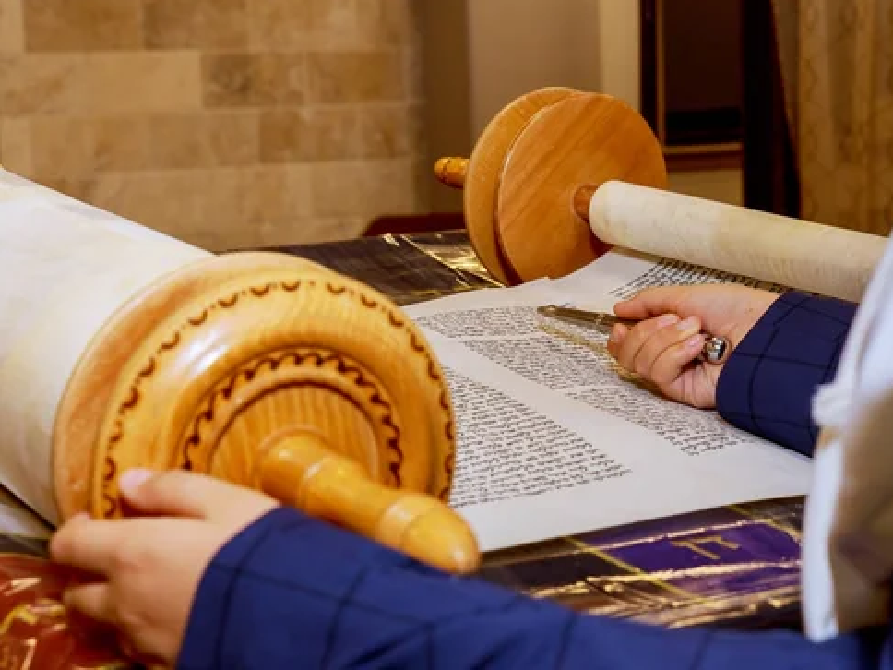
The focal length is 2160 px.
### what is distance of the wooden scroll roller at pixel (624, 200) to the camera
6.6 ft

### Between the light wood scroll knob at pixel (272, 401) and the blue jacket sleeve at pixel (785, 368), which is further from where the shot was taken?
the blue jacket sleeve

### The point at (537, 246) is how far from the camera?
6.9 ft

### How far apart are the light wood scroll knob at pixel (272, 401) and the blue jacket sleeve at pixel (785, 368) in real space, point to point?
1.7 ft

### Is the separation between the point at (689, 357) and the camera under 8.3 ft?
yes

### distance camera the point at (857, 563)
3.7 ft

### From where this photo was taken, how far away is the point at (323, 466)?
4.0 ft

